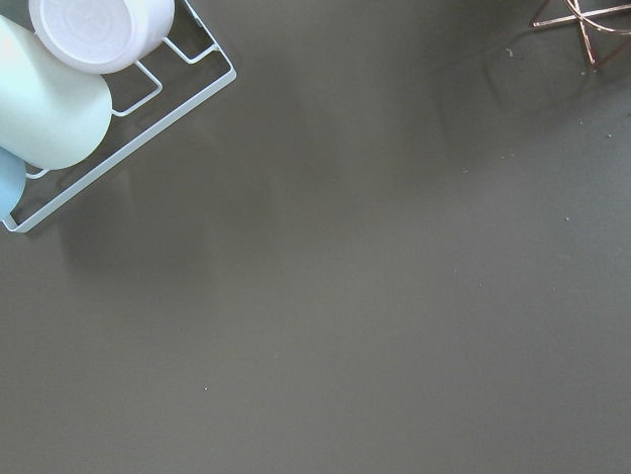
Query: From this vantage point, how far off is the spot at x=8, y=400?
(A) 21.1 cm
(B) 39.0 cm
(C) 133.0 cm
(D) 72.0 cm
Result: (B)
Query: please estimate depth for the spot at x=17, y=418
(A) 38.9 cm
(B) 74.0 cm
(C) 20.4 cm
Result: (A)
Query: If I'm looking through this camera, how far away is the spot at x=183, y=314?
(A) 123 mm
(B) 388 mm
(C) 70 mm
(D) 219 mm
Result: (B)
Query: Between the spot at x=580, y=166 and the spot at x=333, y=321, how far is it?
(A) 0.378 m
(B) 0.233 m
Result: (B)
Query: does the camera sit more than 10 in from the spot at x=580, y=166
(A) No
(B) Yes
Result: (B)
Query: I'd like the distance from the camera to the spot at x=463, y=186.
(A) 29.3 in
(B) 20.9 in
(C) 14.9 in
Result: (C)
